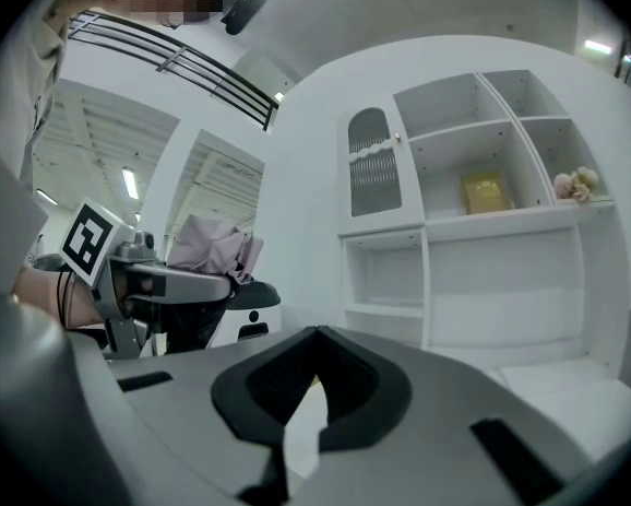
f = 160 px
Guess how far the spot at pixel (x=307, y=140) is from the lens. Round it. 124 cm
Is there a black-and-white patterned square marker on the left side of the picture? Yes, there is.
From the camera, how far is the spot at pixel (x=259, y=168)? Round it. 177 cm
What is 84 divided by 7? 12
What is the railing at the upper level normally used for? It keeps people from falling over the edge.
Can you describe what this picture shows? A wide-angle view past a grey and black gripper shows a white shelving unit with a few items on it, another device with a black-and-white square marker, and a railing high up on the left.
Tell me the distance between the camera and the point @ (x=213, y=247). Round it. 14 cm
